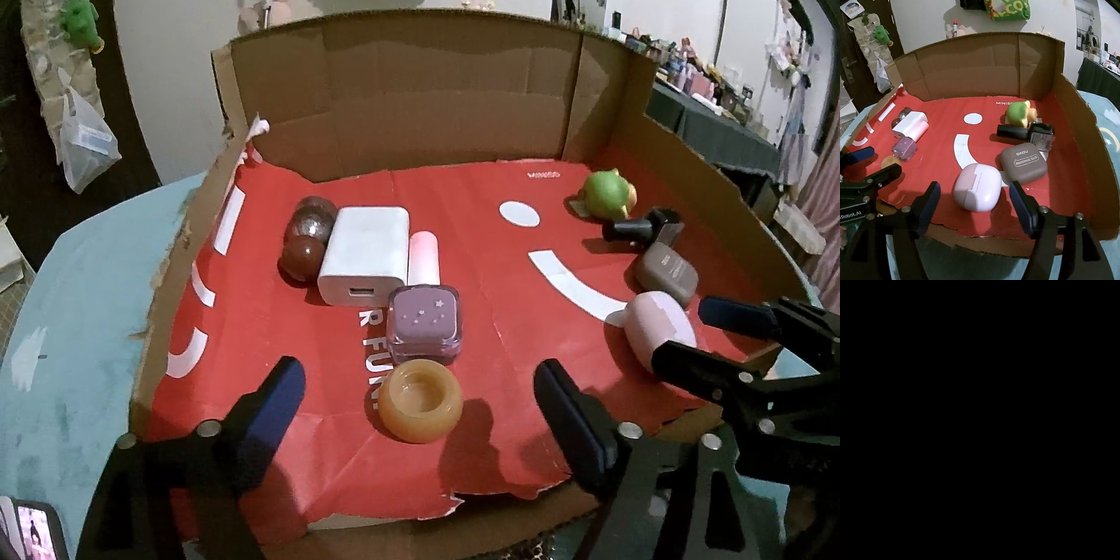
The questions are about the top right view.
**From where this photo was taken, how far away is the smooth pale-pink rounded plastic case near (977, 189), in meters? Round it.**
0.12

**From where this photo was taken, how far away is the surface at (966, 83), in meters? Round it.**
0.26

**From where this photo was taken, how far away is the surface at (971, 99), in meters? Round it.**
0.28

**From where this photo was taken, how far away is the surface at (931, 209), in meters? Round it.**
0.08

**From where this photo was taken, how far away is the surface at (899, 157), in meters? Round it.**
0.17

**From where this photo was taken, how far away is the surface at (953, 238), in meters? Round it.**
0.08

